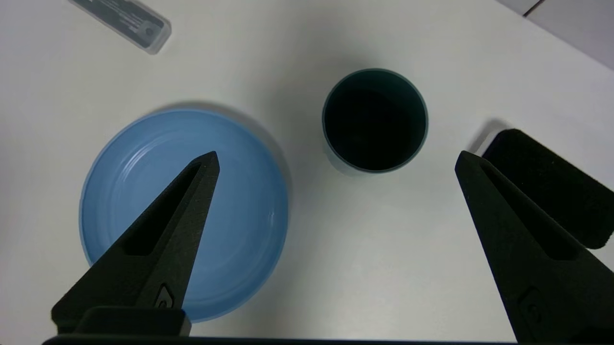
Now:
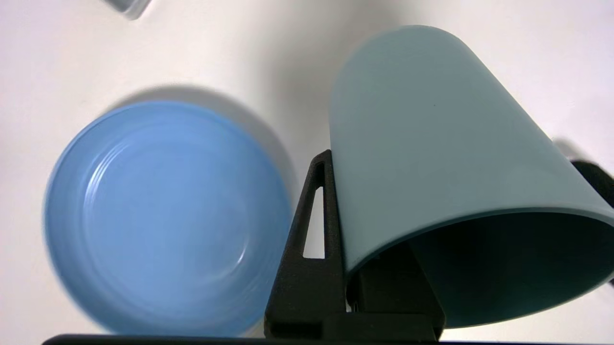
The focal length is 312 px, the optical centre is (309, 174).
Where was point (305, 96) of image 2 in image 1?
[290, 99]
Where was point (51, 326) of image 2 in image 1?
hidden
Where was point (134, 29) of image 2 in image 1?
[155, 60]
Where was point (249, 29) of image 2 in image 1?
[244, 54]
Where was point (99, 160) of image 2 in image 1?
[127, 160]
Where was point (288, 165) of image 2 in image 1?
[280, 154]
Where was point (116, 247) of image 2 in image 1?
hidden
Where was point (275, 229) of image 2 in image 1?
[272, 206]
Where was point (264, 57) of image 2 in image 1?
[257, 73]
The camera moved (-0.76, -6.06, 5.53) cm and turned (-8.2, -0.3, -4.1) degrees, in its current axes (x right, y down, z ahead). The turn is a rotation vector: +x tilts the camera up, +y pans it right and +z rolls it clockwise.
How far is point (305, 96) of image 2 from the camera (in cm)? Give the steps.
Match in image 1: (290, 99)
Lens distortion: small
Without the rotation = (290, 99) rotated by (8.2, 0.3, 4.1) degrees = (298, 49)
Parallax in y = 49 - 96 = -47 px
Pixels from centre = 49 - 174 = -125 px
Depth = (focal length × move down - pixels from centre × move ahead) / parallax = (312 × (-6.06) - (-125) × 5.53) / (-47) = (-1890.72 - (-691.25)) / (-47) = -1199.47 / (-47) = 25.5 cm
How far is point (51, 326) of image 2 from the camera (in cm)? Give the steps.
Match in image 1: hidden, so can't triangulate
Depth by eye ≈ 27.8 cm
